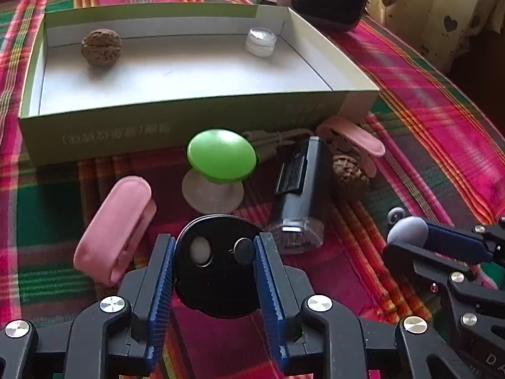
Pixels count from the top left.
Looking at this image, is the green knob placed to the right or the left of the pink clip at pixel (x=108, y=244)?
right
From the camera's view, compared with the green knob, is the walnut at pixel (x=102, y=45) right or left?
left
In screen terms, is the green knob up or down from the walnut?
down
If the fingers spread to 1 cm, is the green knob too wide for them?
yep
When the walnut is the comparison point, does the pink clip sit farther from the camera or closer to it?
closer
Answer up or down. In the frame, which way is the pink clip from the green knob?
down
